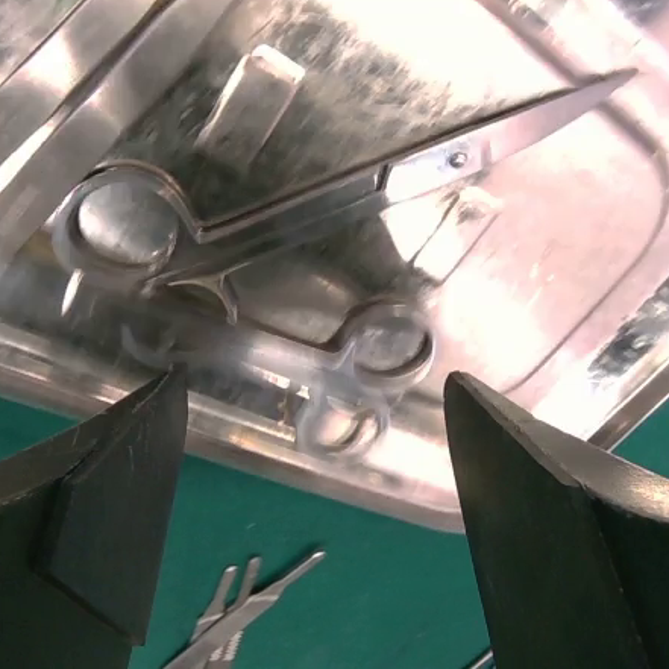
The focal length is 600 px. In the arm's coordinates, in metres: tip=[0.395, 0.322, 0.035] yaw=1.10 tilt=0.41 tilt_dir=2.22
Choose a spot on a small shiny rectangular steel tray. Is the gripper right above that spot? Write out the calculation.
Small shiny rectangular steel tray: pixel (578, 273)
Going straight down, the gripper lands at: (304, 351)
Gap right in the image ≈ 0.078 m
Gap up in the image ≈ 0.016 m
Image right, in the arm's axes = (cos(yaw), sin(yaw)) = (cos(1.10), sin(1.10)) = (0.454, 0.891)
Image up, in the arm's axes = (-sin(yaw), cos(yaw)) = (-0.891, 0.454)
Move = gap right * image right + gap up * image up = 0.078 * (0.454, 0.891) + 0.016 * (-0.891, 0.454) = (0.021, 0.077) m
Target = tip + move = (0.395, 0.322) + (0.021, 0.077) = (0.416, 0.399) m
Distance to move = sqrt(0.021^2 + 0.077^2) = 0.080 m
Lined up (within 0.02 m)? 0.080 >= 0.02, so no
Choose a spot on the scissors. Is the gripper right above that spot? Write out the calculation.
Scissors: pixel (329, 372)
Going straight down, the gripper lands at: (304, 351)
Gap right in the image ≈ 0.007 m
Gap up in the image ≈ -0.009 m
Image right, in the arm's axes = (cos(yaw), sin(yaw)) = (cos(1.10), sin(1.10)) = (0.454, 0.891)
Image up, in the arm's axes = (-sin(yaw), cos(yaw)) = (-0.891, 0.454)
Move = gap right * image right + gap up * image up = 0.007 * (0.454, 0.891) + (-0.009) * (-0.891, 0.454) = (0.011, 0.002) m
Target = tip + move = (0.395, 0.322) + (0.011, 0.002) = (0.406, 0.324) m
Distance to move = sqrt(0.011^2 + 0.002^2) = 0.011 m
Lined up (within 0.02 m)? 0.011 < 0.02, so yes
